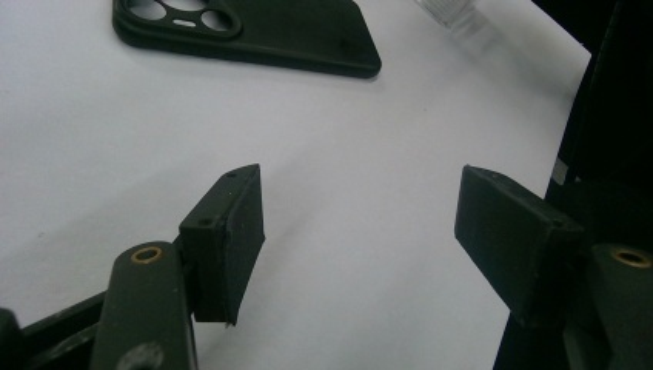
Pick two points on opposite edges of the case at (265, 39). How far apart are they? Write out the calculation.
Real span ~ 16.1 cm
Edge pixels: (122, 39), (371, 39)
Span in pixels = 371 - 122 = 249 px
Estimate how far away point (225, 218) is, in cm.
7.5
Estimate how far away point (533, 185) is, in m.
0.263
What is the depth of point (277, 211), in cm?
16.4
